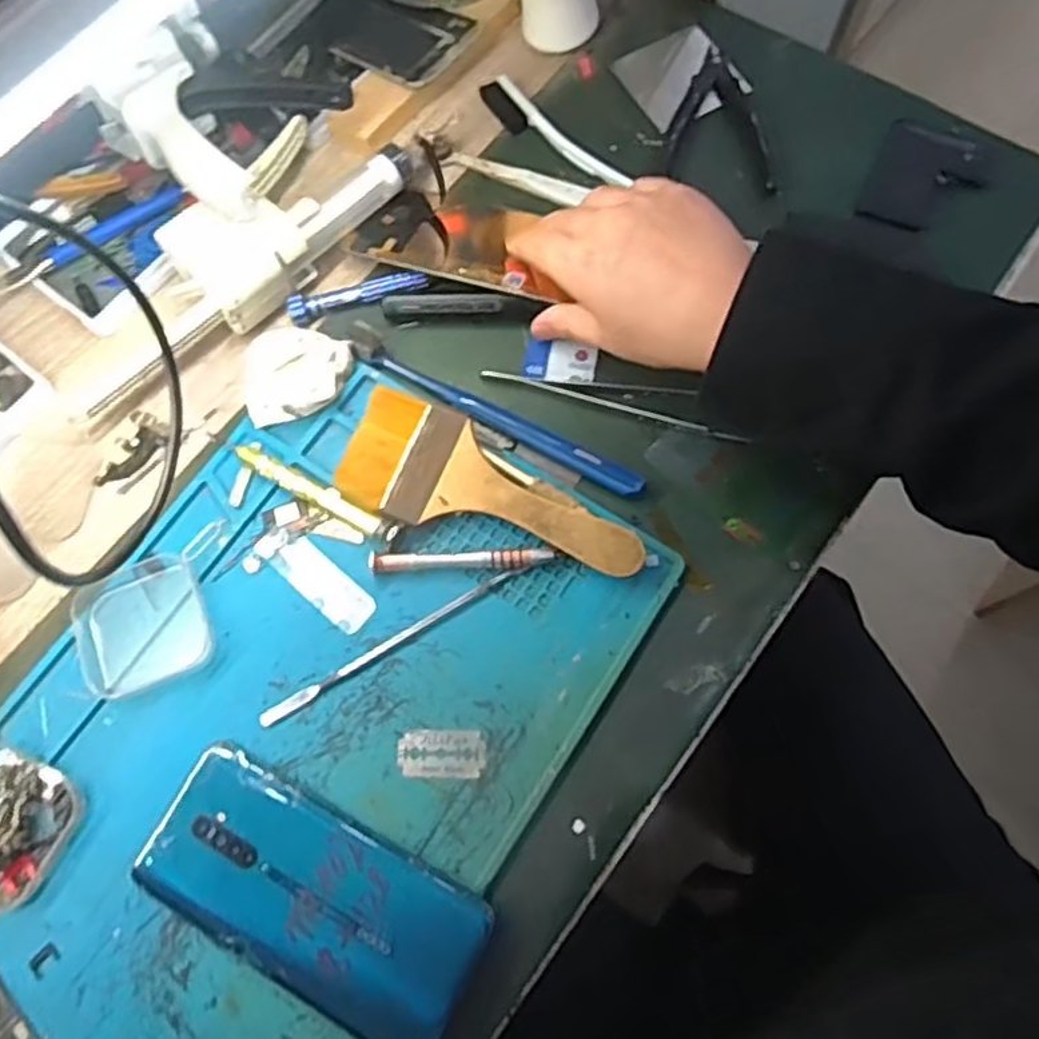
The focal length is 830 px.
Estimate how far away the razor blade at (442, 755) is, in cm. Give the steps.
Edge pixels: (396, 753), (488, 756)
Physical size parallel to the image plane ≈ 4.4 cm
Size in pixels = sqrt((488 - 396)^2 + (756 - 753)^2) = 92 px
Distance from the camera = focal length * physical size / size in pixels = 830 * 4.4 / 92 = 39.7 cm
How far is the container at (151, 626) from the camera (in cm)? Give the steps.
Edge pixels: (76, 651), (205, 602)
Physical size parallel to the image plane ≈ 7.1 cm
Size in pixels = sqrt((205 - 76)^2 + (651 - 602)^2) = 138 px
Distance from the camera = focal length * physical size / size in pixels = 830 * 7.1 / 138 = 42.7 cm
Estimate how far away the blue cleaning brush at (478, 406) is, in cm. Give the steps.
Edge pixels: (352, 336), (642, 496)
Physical size parallel to the image plane ≈ 18.1 cm
Size in pixels = sqrt((642 - 352)^2 + (496 - 336)^2) = 331 px
Distance from the camera = focal length * physical size / size in pixels = 830 * 18.1 / 331 = 45.4 cm
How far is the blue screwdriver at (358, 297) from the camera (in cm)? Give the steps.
Edge pixels: (287, 313), (431, 281)
Physical size parallel to the image plane ≈ 8.7 cm
Size in pixels = sqrt((431 - 287)^2 + (313 - 281)^2) = 148 px
Distance from the camera = focal length * physical size / size in pixels = 830 * 8.7 / 148 = 48.8 cm
